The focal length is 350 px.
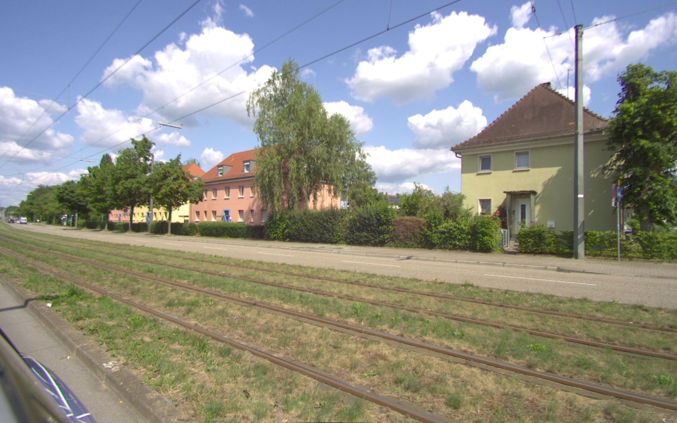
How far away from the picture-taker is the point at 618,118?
17219mm

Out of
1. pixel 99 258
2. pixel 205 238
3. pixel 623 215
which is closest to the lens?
pixel 99 258

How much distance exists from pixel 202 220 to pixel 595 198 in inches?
1682

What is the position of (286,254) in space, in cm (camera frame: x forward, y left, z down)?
(2334, 307, 283)

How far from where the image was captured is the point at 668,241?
49.7 feet

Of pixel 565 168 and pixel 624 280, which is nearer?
pixel 624 280

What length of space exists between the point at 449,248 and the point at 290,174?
663 inches

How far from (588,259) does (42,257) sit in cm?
2640

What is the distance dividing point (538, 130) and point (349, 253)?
1394cm

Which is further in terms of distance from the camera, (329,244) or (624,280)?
(329,244)

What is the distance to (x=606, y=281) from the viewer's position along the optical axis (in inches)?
457

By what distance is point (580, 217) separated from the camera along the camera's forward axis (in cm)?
1602

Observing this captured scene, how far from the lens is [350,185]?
3344 cm

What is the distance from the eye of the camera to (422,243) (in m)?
21.6

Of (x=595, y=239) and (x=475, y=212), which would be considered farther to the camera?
(x=475, y=212)

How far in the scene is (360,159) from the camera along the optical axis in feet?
110

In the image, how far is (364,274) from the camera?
1225cm

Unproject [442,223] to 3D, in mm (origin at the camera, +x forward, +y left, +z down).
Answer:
(21013, -6531, 760)

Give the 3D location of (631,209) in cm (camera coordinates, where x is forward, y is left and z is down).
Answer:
(1701, -1441, -4)

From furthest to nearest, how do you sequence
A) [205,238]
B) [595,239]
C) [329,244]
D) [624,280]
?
[205,238] > [329,244] > [595,239] > [624,280]

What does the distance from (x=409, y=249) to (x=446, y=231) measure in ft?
8.62

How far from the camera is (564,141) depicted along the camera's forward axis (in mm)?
20071

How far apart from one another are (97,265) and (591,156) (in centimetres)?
2473
